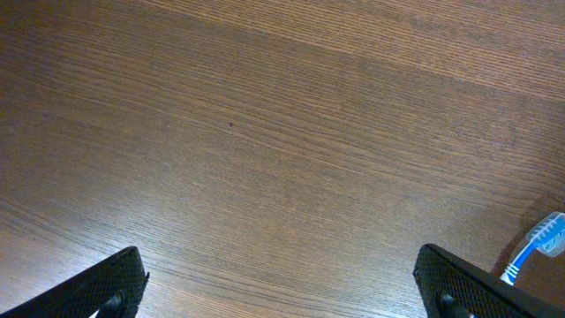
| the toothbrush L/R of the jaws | Right. |
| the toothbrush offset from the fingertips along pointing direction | 12.5 cm. |
